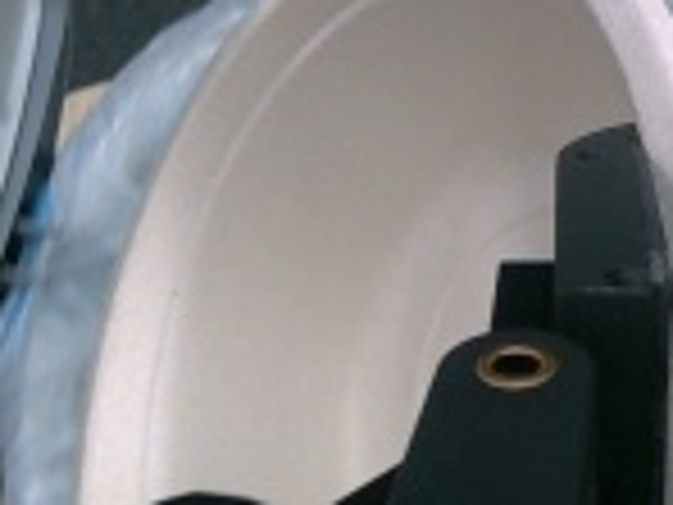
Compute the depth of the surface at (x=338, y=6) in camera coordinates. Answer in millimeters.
186

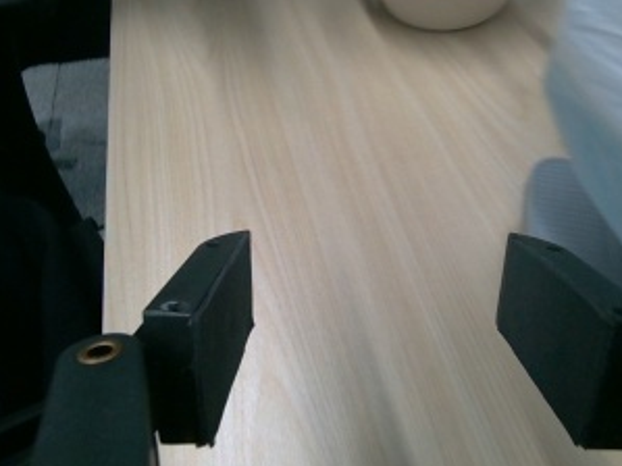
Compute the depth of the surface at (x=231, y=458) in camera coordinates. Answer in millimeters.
171

